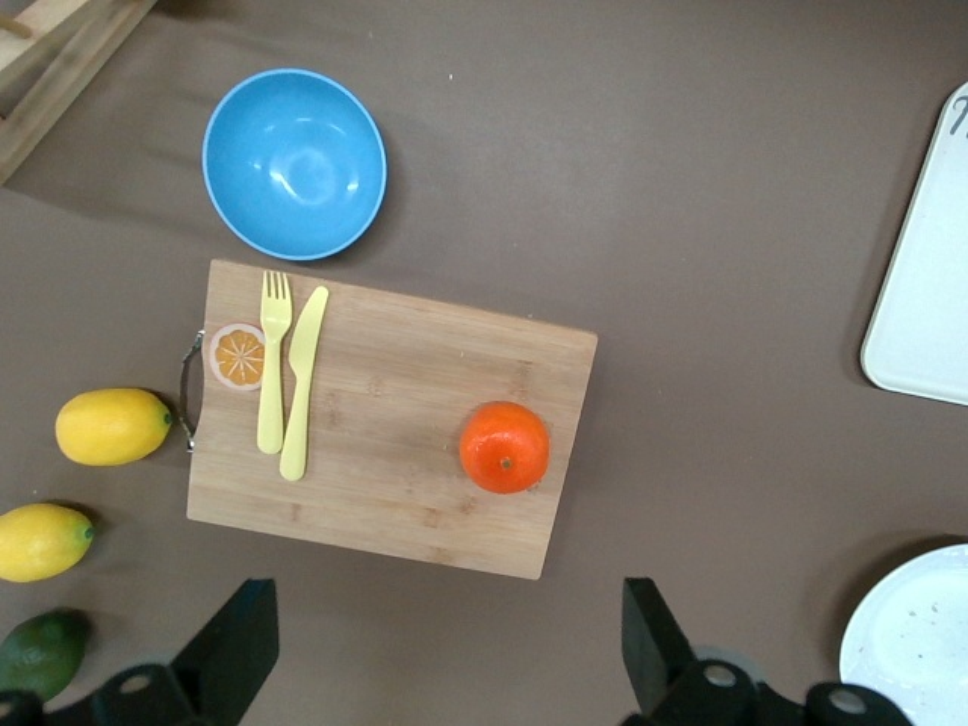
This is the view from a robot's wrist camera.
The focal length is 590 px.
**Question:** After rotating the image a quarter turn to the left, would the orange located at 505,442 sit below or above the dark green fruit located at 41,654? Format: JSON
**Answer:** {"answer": "above"}

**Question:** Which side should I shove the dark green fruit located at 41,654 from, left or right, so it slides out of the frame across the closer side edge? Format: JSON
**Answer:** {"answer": "right"}

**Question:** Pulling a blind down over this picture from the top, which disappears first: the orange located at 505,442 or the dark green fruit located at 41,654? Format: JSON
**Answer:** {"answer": "the orange"}

